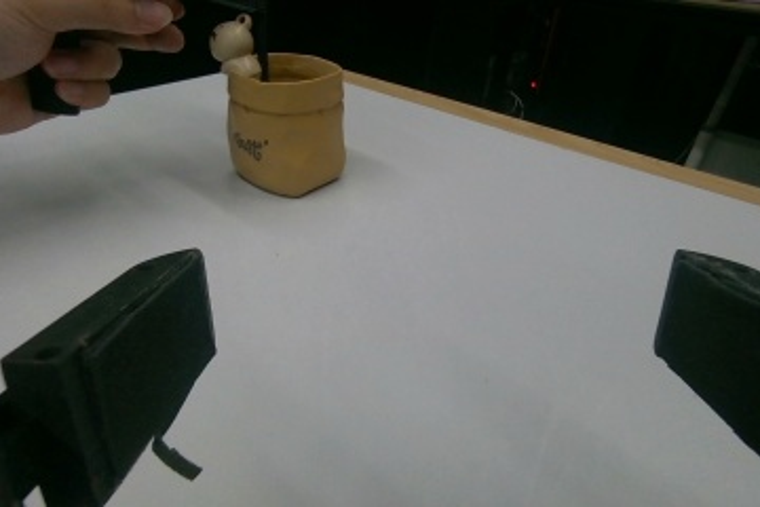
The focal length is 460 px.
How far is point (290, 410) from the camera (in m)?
0.18
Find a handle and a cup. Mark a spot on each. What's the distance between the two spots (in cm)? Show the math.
Handle: pixel (47, 102), depth ~ 26.1 cm
Cup: pixel (286, 110), depth ~ 27.8 cm
Gap in the image plane ~ 13.3 cm
Depth gap = 27.8 - 26.1 = 1.7 cm
Distance = sqrt(gap in the image plane**2 + depth gap**2) = sqrt(13.3**2 + 1.7**2) = 13.4 cm
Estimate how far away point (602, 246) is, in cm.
28.2
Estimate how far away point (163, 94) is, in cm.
47.5
